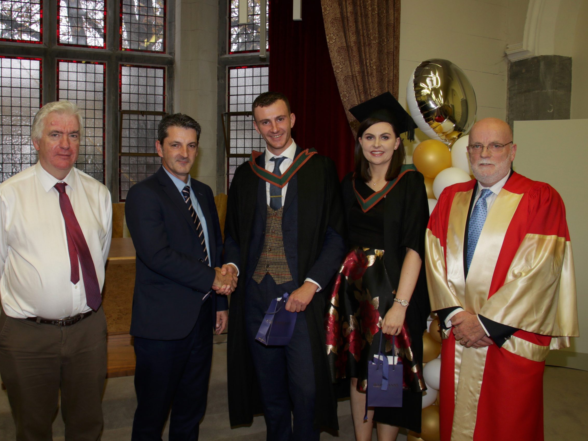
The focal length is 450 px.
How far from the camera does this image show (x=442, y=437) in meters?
2.04

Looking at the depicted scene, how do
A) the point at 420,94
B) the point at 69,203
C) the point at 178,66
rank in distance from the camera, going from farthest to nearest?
the point at 178,66 > the point at 420,94 > the point at 69,203

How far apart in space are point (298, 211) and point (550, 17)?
406cm

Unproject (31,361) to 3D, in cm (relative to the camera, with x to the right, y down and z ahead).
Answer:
(-104, 56, 177)

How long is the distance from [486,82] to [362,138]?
3.27 meters

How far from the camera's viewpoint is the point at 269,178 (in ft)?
7.05

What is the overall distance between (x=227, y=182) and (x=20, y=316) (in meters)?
5.36

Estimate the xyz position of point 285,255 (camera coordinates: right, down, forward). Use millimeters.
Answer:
(-38, 162, 2064)

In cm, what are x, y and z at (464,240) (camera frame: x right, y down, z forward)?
(73, 8, 195)

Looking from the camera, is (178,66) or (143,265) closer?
(143,265)

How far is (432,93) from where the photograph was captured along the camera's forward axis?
2937mm

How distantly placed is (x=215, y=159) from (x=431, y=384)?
5085 millimetres

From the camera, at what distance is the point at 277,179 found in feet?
7.02

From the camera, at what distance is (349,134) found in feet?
14.3

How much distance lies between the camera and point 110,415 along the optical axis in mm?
2783

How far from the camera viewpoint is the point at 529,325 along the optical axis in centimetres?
181

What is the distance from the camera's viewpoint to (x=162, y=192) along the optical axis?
2.02 meters

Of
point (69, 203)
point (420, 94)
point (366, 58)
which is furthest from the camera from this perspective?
point (366, 58)

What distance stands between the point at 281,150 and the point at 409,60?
2708mm

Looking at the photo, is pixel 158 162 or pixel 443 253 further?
pixel 158 162

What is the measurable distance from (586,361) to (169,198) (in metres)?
3.80

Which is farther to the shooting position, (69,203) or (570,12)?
(570,12)

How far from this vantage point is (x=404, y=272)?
6.72 ft
